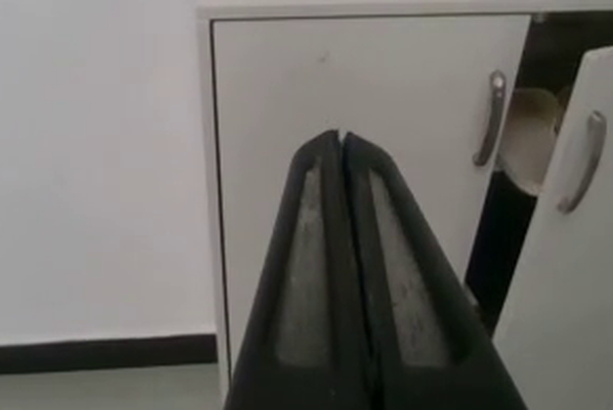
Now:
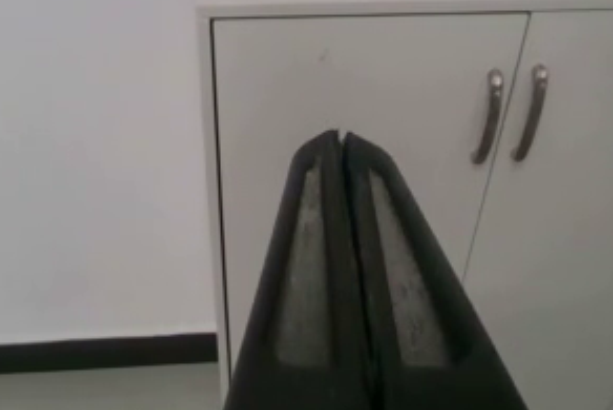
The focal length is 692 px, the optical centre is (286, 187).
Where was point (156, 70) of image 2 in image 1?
[155, 71]
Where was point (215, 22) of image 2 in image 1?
[214, 23]
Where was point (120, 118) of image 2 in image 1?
[119, 119]
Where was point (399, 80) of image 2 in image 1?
[400, 82]
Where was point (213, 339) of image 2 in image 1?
[212, 340]
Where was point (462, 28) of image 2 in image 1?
[464, 29]
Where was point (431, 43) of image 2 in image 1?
[432, 44]
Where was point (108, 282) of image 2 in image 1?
[107, 284]
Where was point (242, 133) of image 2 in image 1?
[242, 135]
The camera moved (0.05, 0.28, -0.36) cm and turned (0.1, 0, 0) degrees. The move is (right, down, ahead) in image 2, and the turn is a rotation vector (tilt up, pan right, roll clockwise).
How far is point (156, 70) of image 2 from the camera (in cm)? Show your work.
Match in image 1: (155, 71)
Lens distortion: small
With the camera's turn undone = (155, 71) rotated by (-0.1, 0, 0) degrees = (155, 72)
Parallax in y = 72 − 70 = 2 px, too small to triangulate
Depth by eye ≈ 90.2 cm
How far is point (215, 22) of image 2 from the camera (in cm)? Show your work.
Match in image 1: (214, 23)
Lens distortion: small
With the camera's turn undone = (214, 23) rotated by (-0.1, 0, 0) degrees = (214, 24)
Parallax in y = 24 − 22 = 2 px, too small to triangulate
Depth by eye ≈ 52.7 cm
